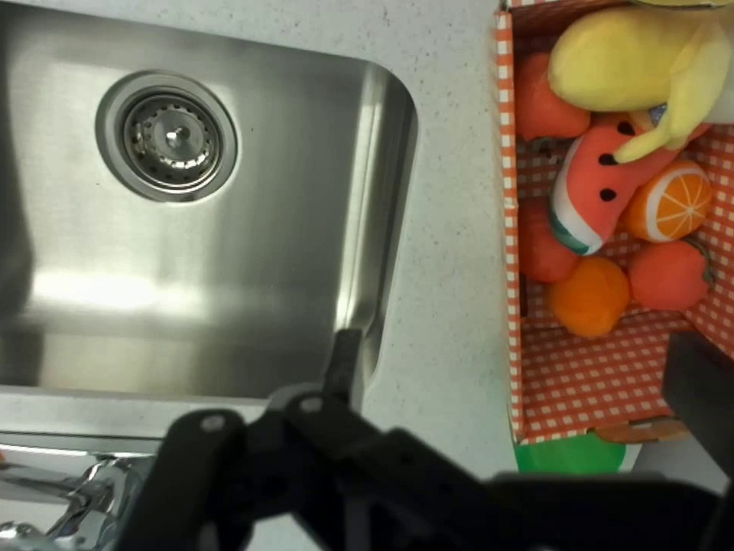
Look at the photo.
3D dist the spot at pixel (23, 189) to the spot at pixel (659, 50) (centimetres): 51.3
the spot at pixel (659, 50) depth from viewpoint (centimetres): 25.0
the spot at pixel (332, 29) depth from viewpoint (centimetres): 33.4
the spot at pixel (614, 292) camera depth (centimetres): 36.0
